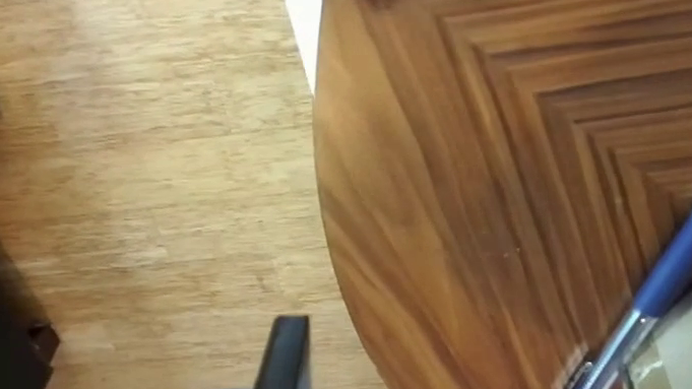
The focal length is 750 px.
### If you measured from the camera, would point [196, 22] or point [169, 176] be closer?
point [196, 22]

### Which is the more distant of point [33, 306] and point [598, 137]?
point [33, 306]

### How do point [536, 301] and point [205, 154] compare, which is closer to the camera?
point [536, 301]

